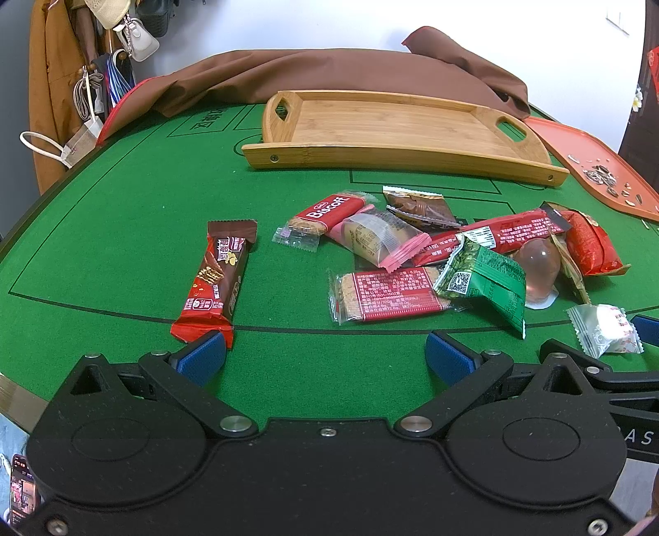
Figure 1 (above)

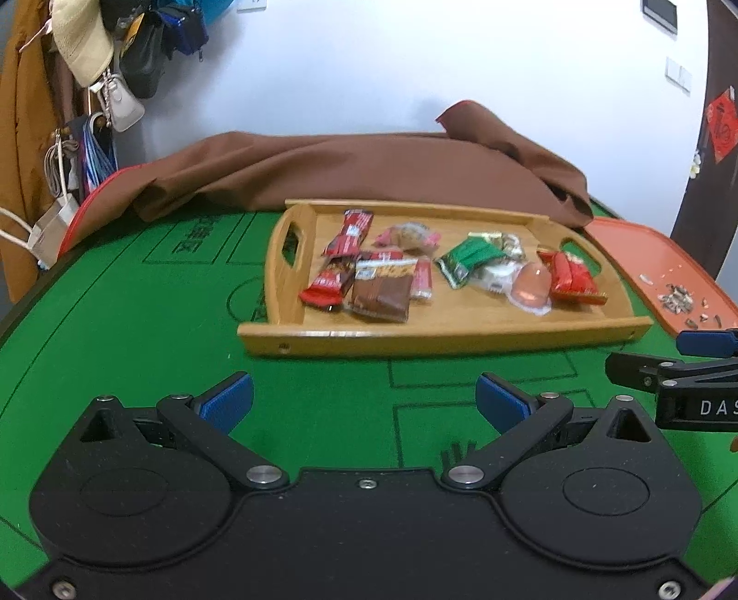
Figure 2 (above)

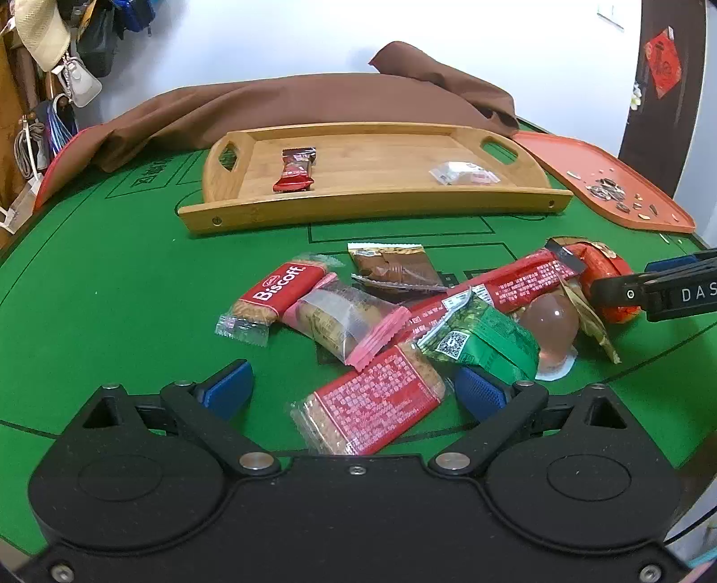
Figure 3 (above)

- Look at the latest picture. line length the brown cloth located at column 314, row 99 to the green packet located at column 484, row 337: 18in
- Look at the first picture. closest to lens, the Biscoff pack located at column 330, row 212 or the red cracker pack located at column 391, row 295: the red cracker pack
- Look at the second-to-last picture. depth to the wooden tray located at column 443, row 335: 9in
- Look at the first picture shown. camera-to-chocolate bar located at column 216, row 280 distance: 7in
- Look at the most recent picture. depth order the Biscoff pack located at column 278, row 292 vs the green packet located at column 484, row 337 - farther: the Biscoff pack
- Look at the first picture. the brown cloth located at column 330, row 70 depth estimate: 18in
